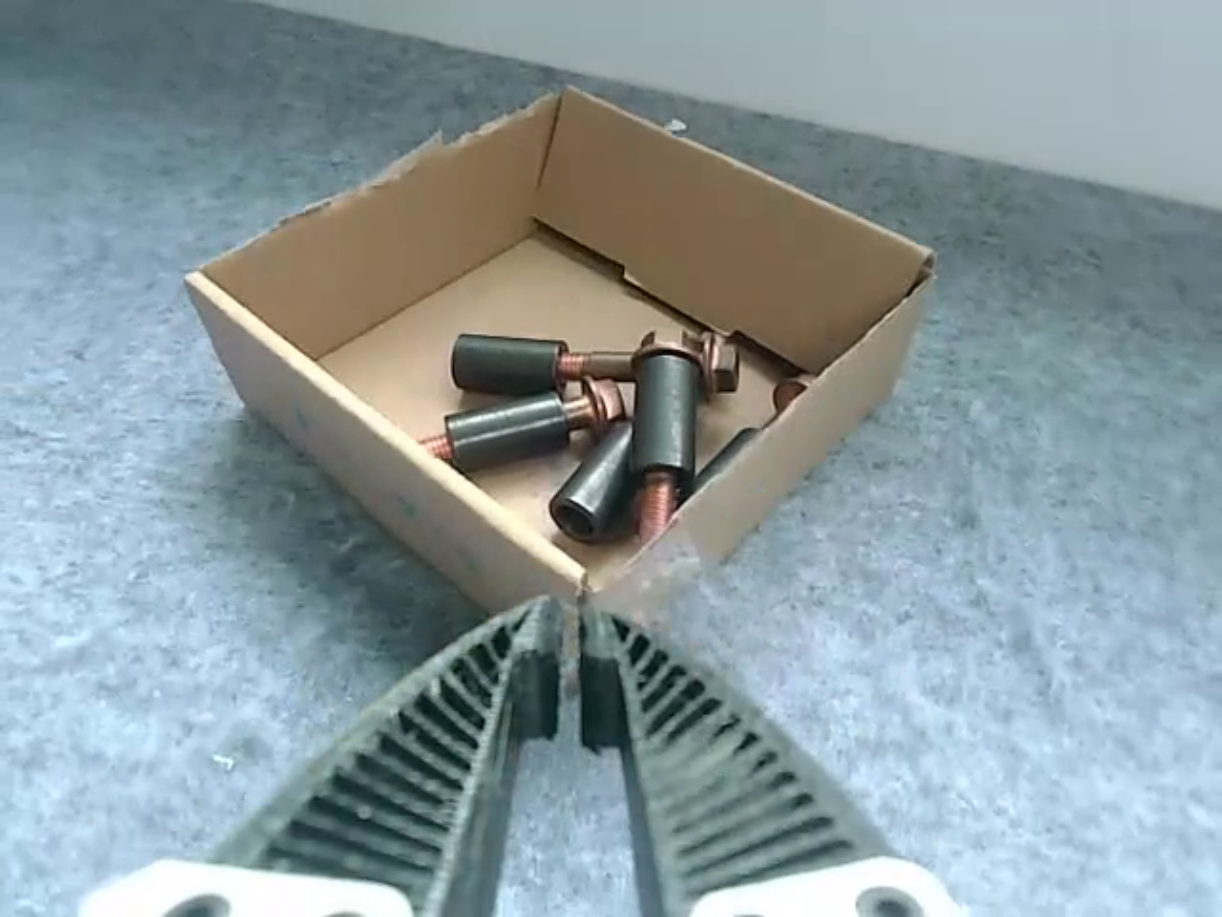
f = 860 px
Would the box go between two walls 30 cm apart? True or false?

True.

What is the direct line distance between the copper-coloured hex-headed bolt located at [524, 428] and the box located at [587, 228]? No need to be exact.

11 cm.

